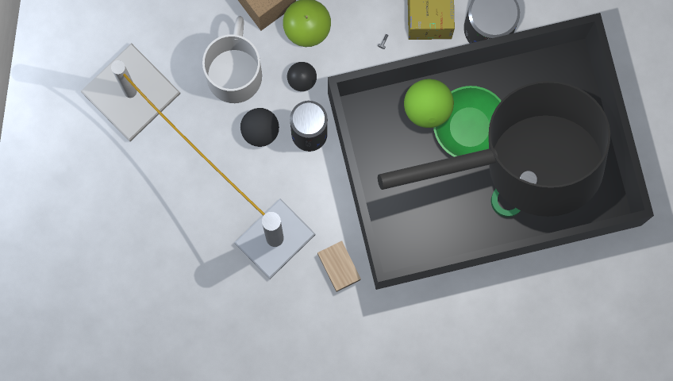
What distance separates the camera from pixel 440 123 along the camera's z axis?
9.869 feet

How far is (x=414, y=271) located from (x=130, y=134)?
47.3cm

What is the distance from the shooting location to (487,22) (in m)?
3.00

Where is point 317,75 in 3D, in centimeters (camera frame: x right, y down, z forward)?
(-2.8, -17.1, 309.7)

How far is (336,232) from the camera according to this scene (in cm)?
306.5

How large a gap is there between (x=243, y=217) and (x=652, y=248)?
600 millimetres

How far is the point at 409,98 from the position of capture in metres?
3.00

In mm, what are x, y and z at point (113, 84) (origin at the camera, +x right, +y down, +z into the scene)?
(-327, -156, 3078)

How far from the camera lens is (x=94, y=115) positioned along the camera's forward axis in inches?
121.53

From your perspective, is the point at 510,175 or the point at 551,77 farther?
the point at 551,77

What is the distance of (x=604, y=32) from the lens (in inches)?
117.52

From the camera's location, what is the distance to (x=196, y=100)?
309.1 centimetres

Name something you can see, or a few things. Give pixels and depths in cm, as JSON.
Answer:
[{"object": "can", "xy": [490, 19], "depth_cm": 299.7}, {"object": "ball", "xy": [259, 127], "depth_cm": 302.8}]

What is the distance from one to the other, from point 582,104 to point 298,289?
49.1 centimetres

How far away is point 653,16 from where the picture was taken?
3111mm

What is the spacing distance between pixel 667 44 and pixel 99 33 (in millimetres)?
842
